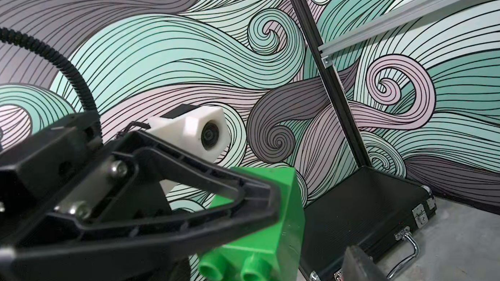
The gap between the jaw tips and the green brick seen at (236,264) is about 0.011 m.
